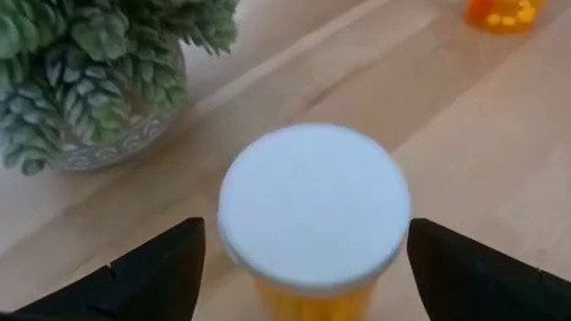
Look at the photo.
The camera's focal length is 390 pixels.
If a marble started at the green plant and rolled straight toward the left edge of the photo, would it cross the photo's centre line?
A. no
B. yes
A. no
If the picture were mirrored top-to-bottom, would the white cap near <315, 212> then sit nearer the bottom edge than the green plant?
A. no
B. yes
A. no
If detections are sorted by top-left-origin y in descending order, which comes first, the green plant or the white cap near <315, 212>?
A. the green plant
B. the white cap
B. the white cap
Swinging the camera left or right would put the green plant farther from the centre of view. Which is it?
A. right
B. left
A. right
